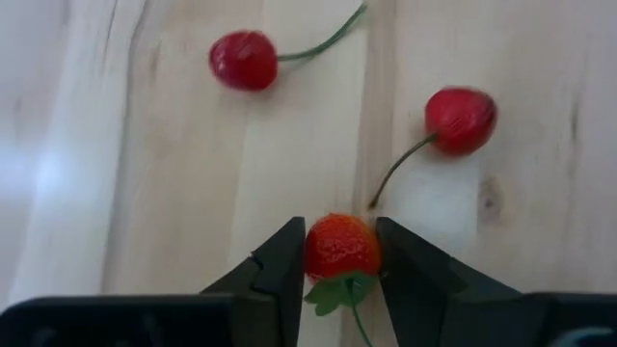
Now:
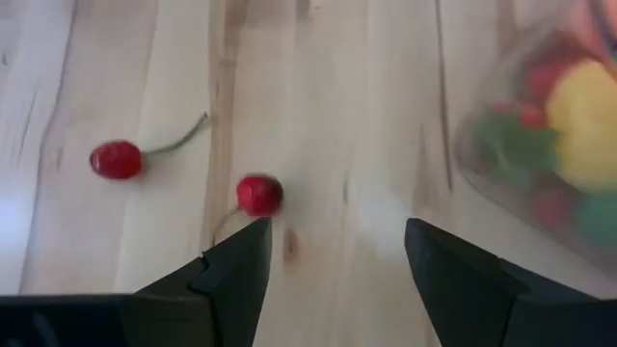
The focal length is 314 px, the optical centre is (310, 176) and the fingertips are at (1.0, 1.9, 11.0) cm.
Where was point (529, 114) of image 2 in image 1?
out of view
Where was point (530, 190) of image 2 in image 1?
out of view
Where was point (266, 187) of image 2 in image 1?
[478, 104]
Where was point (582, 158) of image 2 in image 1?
out of view
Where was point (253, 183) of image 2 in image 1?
[457, 98]
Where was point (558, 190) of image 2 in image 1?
out of view
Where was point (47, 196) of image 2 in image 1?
[141, 115]
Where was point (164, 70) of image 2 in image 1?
out of view
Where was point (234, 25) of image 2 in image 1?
out of view
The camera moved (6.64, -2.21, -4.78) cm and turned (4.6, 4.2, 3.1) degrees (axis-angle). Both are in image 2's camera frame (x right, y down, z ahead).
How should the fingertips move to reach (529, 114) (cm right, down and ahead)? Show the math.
Match in image 1: out of view, so can't triangulate
Estimated depth ~ 13.6 cm
Right of the camera ~ 9.6 cm
Down from the camera ~ -2.8 cm
Offset = (right, down, depth) - fingertips = (9.6, -2.8, 13.6) - (1.0, 1.9, 11.0) = (8.6, -4.7, 2.6) cm
Between the fingers? no
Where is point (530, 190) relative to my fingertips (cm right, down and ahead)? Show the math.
Match in image 1: out of view, so can't triangulate
Estimated depth ~ 15.5 cm
Right of the camera = (x - centre x) * depth / focal length = (530 - 310) * 15.5 / 314 = 10.9 cm
Down from the camera = (y - centre y) * depth / focal length = (190 - 176) * 15.5 / 314 = 0.7 cm
Offset = (right, down, depth) - fingertips = (10.9, 0.7, 15.5) - (1.0, 1.9, 11.0) = (9.9, -1.2, 4.5) cm
Between the fingers? no
